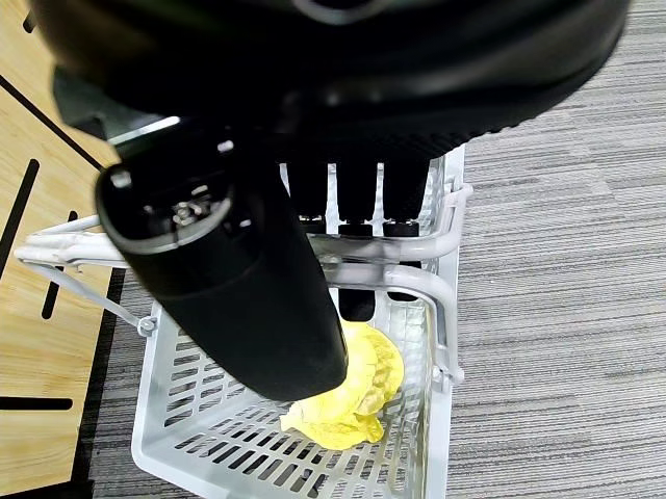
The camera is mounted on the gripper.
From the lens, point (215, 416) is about 0.338 m away.
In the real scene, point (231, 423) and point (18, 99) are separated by 0.606 m, point to point.
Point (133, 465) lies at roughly 0.552 m from the camera.
